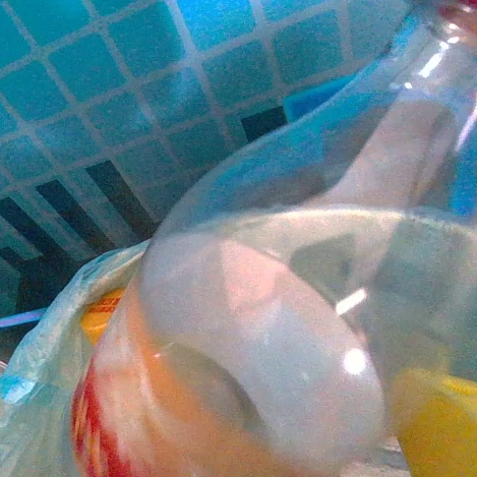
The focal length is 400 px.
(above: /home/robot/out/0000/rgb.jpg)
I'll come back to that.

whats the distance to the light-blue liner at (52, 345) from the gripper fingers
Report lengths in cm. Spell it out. Nine centimetres
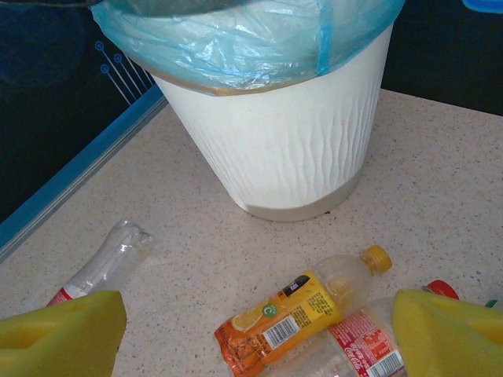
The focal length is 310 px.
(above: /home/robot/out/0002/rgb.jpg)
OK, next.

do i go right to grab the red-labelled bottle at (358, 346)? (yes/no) Yes
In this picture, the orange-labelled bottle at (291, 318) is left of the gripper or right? Right
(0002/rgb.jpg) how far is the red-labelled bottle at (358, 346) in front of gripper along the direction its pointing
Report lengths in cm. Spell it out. Twelve centimetres
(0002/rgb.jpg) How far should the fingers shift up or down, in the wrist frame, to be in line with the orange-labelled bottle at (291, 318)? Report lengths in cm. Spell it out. Eighteen centimetres down
